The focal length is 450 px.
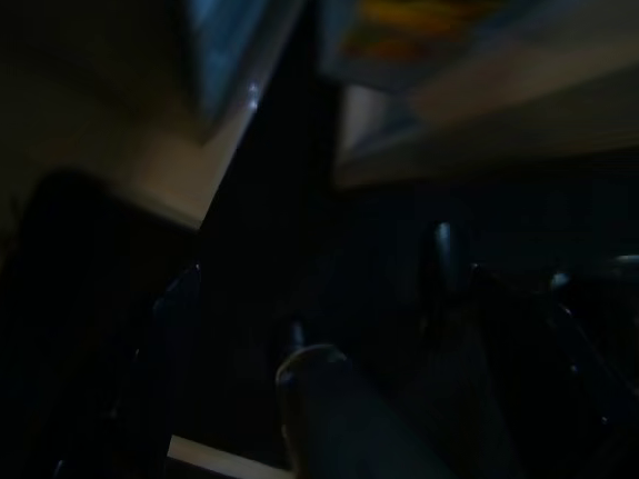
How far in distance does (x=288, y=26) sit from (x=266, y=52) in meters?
0.040

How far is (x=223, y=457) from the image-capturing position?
582 mm

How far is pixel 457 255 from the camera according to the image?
1.929 feet

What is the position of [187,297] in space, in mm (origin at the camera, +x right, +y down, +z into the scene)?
(-29, 13, 101)

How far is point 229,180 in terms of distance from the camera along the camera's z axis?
54.2 cm

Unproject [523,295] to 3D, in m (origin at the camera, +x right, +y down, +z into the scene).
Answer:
(0.040, 0.011, 0.089)

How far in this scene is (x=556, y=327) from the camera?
81mm

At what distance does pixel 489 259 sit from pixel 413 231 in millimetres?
116

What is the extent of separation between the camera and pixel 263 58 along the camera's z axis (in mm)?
529

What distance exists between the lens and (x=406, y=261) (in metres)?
0.606

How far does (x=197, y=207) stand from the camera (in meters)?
0.540

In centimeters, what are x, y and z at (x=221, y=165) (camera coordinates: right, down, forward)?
(-11.6, -8.9, 53.9)

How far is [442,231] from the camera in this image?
590 millimetres

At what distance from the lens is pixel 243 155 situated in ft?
1.774

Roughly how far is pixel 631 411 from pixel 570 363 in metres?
0.011

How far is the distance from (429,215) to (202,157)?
30.1cm
